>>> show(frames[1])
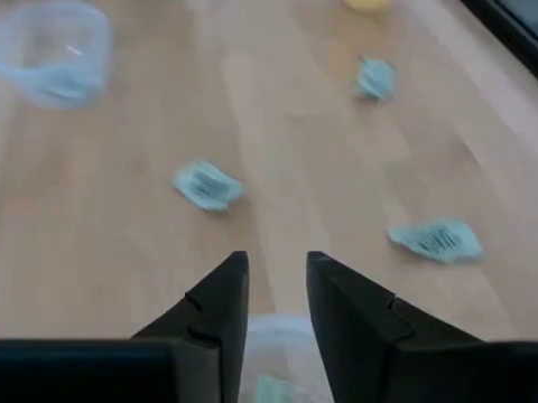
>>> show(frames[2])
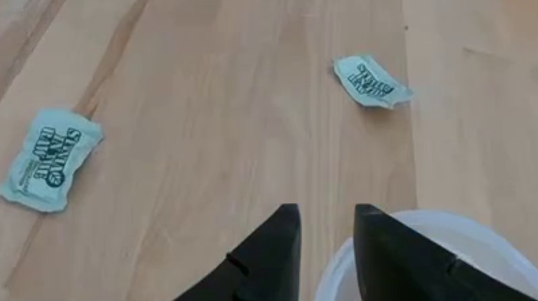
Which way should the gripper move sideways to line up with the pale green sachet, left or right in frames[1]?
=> Right
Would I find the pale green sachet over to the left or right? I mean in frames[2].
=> Left
